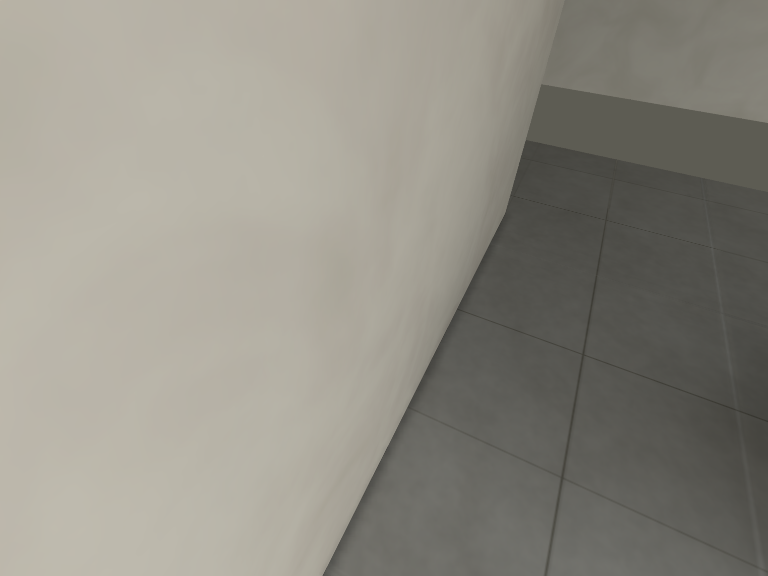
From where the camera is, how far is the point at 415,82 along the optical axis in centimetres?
51.0

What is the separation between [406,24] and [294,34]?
20.3cm

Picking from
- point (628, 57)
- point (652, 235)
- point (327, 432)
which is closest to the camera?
point (327, 432)

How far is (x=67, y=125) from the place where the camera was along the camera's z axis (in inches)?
7.05

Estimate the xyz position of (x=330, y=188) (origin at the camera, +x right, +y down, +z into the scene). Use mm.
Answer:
(-54, -101, 406)

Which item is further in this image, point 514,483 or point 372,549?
point 514,483

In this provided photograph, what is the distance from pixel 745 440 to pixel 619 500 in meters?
0.518

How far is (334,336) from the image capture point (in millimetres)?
547

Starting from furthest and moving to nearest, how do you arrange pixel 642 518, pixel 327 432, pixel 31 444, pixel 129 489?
1. pixel 642 518
2. pixel 327 432
3. pixel 129 489
4. pixel 31 444

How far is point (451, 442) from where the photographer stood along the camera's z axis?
1251 millimetres

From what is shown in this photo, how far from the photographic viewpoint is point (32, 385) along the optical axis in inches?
7.99

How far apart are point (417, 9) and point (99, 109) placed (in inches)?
15.18

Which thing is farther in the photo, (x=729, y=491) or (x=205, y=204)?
(x=729, y=491)

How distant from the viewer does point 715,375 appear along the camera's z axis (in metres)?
1.456

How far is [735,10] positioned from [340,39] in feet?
13.319

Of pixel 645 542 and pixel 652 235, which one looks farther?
pixel 652 235

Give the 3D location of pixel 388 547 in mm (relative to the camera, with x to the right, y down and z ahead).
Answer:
(12, 677, 1045)

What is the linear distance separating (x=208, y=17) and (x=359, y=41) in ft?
0.582

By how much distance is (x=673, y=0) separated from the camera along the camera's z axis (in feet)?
9.881

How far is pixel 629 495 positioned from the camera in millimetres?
1152

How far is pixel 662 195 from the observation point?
2.356 meters

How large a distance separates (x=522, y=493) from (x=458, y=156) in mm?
950

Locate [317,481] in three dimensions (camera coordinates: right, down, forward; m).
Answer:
(-0.116, 0.337, 0.697)
